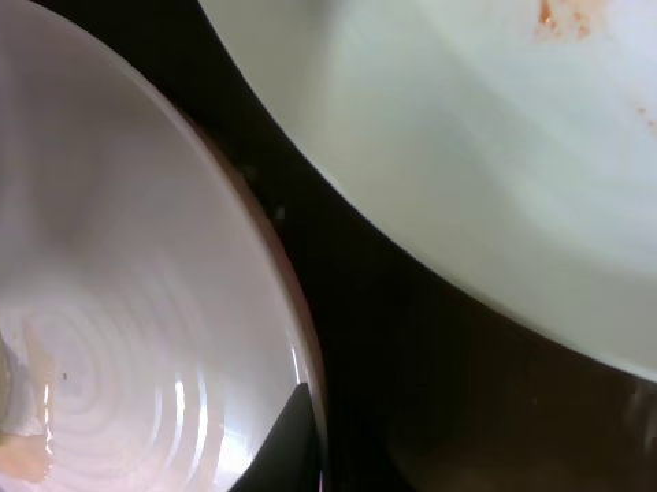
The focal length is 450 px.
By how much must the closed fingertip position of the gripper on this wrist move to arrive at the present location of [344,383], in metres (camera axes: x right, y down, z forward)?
(0.004, -0.004, 0.002)

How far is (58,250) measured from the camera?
4.77 inches

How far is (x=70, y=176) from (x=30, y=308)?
0.147 feet

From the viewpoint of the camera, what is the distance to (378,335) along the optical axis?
3.63 inches

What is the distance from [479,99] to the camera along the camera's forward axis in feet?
0.219

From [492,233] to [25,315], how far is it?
13.4 centimetres

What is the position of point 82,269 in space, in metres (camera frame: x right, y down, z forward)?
(-0.067, 0.007, 0.119)

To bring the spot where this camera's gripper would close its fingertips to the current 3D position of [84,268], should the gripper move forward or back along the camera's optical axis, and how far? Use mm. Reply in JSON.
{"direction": "forward", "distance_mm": 24}

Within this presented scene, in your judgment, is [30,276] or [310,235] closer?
[310,235]

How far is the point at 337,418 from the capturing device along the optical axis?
0.076 meters

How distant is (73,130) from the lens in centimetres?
11.0

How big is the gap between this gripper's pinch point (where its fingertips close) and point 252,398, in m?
0.020

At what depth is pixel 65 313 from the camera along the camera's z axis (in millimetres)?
125

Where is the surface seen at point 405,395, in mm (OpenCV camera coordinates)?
(16, 31, 92)

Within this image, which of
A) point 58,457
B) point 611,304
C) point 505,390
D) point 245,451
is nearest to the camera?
point 611,304

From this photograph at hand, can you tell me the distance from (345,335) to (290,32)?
0.060 metres

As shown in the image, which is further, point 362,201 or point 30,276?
point 30,276

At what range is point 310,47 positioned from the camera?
0.063 meters

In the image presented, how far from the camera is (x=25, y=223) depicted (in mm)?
124

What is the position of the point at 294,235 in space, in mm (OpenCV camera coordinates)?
(-7, -2, 94)

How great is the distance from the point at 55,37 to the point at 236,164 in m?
0.054

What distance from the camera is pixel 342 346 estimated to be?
9.6cm

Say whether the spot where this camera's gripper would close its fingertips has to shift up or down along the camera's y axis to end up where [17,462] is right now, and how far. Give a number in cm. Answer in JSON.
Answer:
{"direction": "down", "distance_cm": 3.7}

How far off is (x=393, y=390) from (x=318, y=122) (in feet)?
0.193

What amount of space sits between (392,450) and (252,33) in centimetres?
8.5

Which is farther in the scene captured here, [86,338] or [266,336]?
[86,338]

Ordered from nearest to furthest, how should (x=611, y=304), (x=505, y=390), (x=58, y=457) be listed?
(x=611, y=304), (x=505, y=390), (x=58, y=457)
